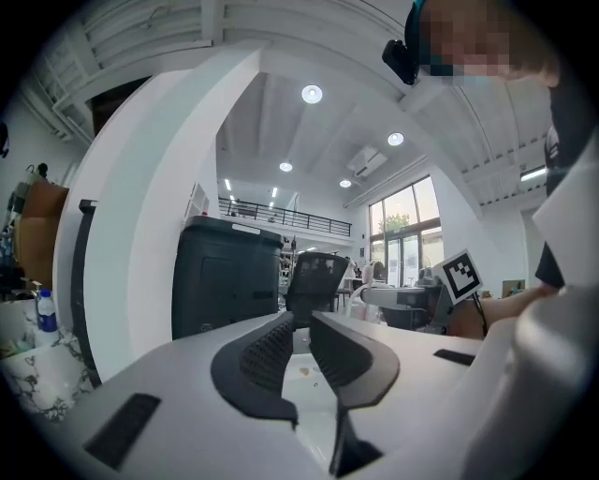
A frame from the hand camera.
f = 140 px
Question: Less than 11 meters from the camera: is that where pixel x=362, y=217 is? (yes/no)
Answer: yes

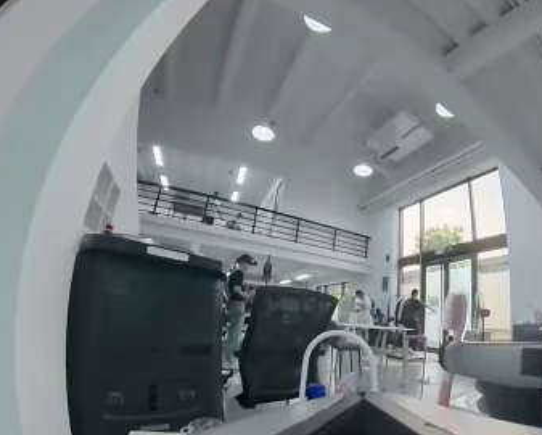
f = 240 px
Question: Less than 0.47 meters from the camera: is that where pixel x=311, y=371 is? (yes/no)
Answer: no

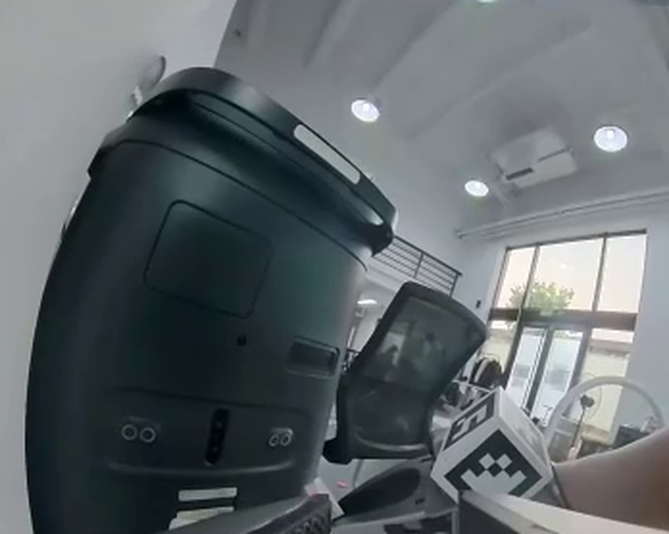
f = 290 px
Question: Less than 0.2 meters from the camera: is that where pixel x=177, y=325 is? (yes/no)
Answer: no

